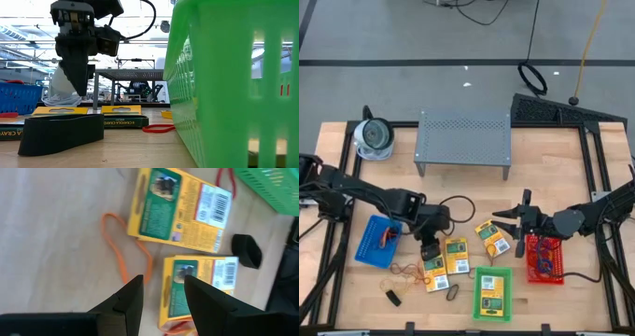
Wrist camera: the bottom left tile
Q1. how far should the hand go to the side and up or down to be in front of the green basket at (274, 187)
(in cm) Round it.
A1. About 13 centimetres to the right and 7 centimetres up.

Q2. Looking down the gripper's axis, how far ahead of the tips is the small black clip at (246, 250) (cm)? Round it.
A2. 9 centimetres along the approach axis.

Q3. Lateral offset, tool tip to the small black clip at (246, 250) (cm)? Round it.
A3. Should be 11 centimetres to the right.

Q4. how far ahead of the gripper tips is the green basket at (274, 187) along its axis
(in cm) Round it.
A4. 9 centimetres or so.

